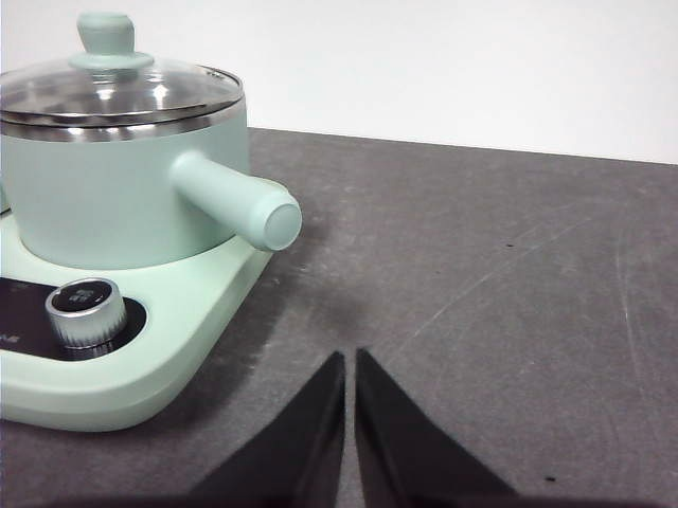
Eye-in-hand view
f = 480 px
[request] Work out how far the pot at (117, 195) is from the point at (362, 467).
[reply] About 221 millimeters apart.
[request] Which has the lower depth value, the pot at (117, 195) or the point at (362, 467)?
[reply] The point at (362, 467), by the look of it.
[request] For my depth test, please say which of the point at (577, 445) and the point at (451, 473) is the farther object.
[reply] The point at (577, 445) is further.
